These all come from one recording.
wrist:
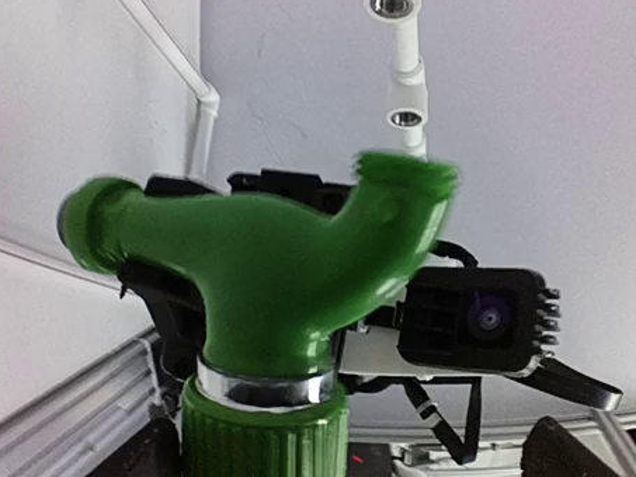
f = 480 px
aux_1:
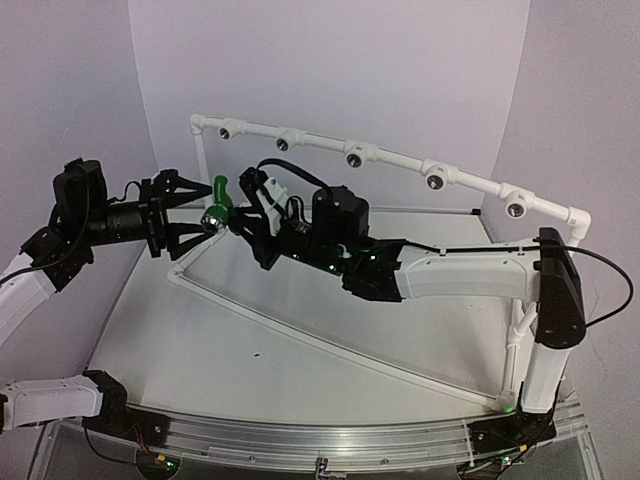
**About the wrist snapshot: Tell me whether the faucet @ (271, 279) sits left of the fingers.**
yes

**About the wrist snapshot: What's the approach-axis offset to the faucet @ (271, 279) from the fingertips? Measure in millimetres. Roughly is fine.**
7 mm

